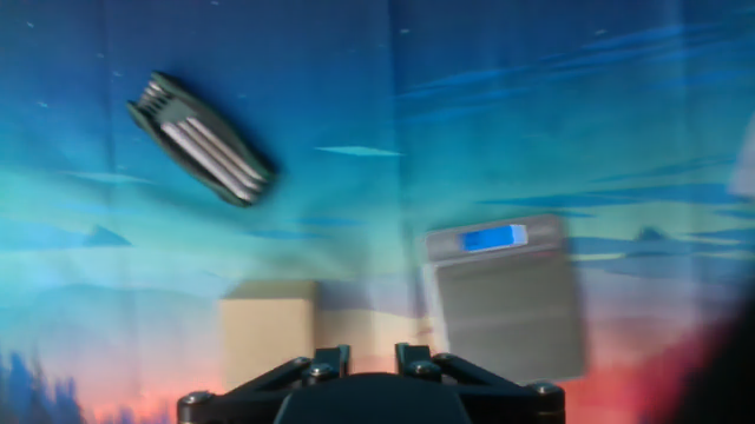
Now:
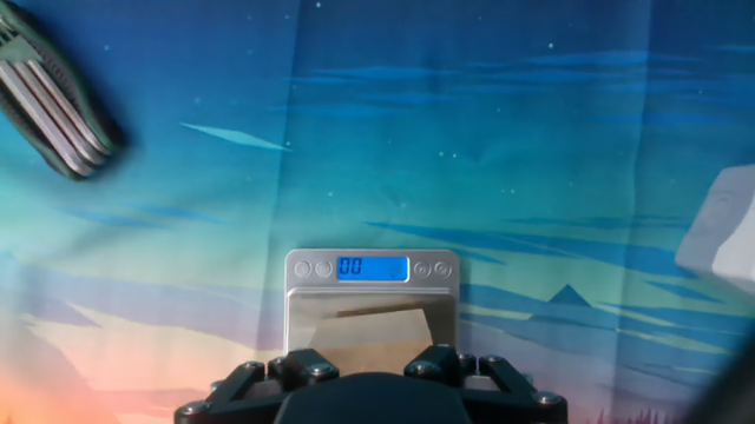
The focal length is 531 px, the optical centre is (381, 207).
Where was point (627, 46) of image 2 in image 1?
[665, 22]
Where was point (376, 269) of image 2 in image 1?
[494, 238]
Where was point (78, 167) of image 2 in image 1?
[246, 197]
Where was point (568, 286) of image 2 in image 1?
[647, 226]
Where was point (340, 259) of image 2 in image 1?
[463, 235]
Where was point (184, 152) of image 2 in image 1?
[321, 170]
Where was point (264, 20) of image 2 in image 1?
[367, 52]
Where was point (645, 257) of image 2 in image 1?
[707, 191]
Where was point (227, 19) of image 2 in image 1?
[336, 56]
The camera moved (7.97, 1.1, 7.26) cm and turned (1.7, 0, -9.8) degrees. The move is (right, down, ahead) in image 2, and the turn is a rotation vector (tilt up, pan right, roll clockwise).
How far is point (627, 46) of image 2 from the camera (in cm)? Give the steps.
Match in image 1: (665, 22)
Lens distortion: small
With the camera's turn undone = (665, 22) rotated by (-1.7, 0, 9.8) degrees = (688, 90)
Parallax in x = 688 - 627 = 61 px
Pixels from centre = 688 - 381 = 307 px
Depth = (focal length * move right - pixels from centre * move ahead) / parallax = (531 * 7.97 - 307 * 7.26) / 61 = (4232.07 - 2228.82) / 61 = 2003.25 / 61 = 32.8 cm
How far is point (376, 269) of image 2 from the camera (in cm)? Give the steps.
Match in image 1: (494, 238)
Lens distortion: small
With the camera's turn undone = (494, 238) rotated by (-1.7, 0, 9.8) degrees = (486, 273)
Parallax in x = 486 - 376 = 110 px
Pixels from centre = 486 - 381 = 105 px
Depth = (focal length * move right - pixels from centre * move ahead) / parallax = (531 * 7.97 - 105 * 7.26) / 110 = (4232.07 - 762.3) / 110 = 3469.77 / 110 = 31.5 cm
